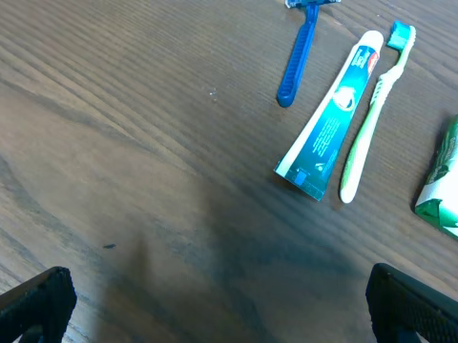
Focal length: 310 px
to get to the brush at 403,37, which way does the gripper go and how far on each axis
Report lengths in m. Reply in plain English.
The fingertips need to go 0.157 m to the right, 0.061 m up and 0.206 m forward.
For the hand to aim right at the blue razor, up or down according to its camera? Reply in plain English.
Should be up.
Identify whether the toothpaste at 304,167 is left or right of the gripper in the image. Reply in plain English.
I'd say right.
